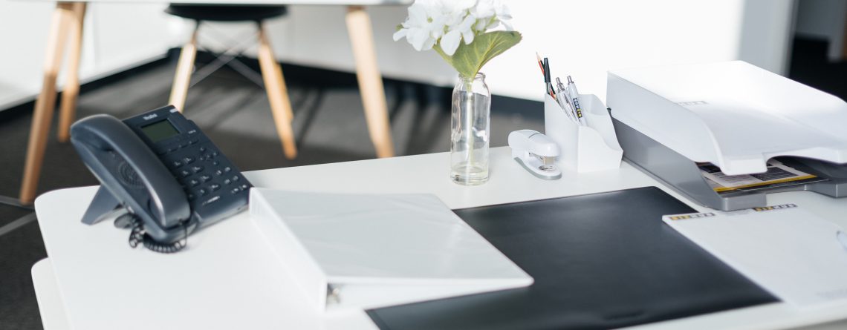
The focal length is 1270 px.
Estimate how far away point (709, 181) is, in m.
1.71
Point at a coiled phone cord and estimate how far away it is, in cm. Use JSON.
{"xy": [149, 240], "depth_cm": 152.1}
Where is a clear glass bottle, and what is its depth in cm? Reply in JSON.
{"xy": [470, 131], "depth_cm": 173.2}
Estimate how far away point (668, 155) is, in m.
1.74
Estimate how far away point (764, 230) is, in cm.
156.9
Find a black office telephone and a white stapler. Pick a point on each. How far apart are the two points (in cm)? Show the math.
Black office telephone: at (158, 175), depth ≈ 153.3 cm
White stapler: at (536, 153), depth ≈ 177.2 cm
Difference across the image ≈ 47.6 cm
Depth difference = 177.2 − 153.3 = 23.9 cm
Distance = √(difference across the image² + depth difference²) = √(47.6² + 23.9²) = 53.3 cm
